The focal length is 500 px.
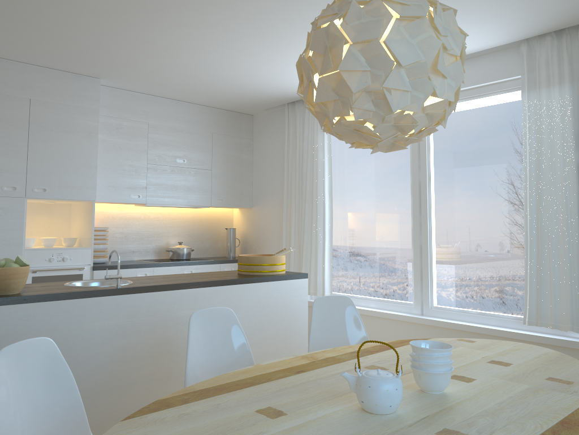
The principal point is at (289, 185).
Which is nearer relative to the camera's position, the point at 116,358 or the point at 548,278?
the point at 116,358

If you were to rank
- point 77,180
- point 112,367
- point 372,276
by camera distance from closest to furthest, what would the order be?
1. point 112,367
2. point 77,180
3. point 372,276

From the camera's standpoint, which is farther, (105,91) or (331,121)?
(105,91)

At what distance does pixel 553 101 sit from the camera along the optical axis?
3561 millimetres

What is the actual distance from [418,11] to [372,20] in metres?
0.15

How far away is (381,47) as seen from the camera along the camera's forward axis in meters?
1.63

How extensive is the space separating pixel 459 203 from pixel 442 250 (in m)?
0.43

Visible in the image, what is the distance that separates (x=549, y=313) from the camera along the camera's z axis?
11.3 feet

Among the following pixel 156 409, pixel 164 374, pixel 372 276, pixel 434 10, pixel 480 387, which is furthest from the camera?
pixel 372 276

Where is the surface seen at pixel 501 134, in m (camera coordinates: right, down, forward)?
(1.69, -0.41, 4.00)

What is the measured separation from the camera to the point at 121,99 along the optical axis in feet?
16.6

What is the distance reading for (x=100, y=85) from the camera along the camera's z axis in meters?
4.93

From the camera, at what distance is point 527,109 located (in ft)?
12.1

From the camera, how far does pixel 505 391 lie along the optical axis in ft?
5.78

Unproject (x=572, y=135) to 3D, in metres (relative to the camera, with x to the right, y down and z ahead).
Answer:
(1.94, -0.35, 3.44)

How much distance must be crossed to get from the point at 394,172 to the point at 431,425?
3429 mm

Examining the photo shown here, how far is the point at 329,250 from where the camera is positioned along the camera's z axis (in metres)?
5.09

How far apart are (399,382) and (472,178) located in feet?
9.62

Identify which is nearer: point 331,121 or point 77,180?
point 331,121

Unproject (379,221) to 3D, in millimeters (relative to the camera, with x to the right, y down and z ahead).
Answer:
(864, 345, 4825)

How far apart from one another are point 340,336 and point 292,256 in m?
2.50

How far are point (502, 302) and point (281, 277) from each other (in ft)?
5.72

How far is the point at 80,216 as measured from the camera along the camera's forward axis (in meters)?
4.84
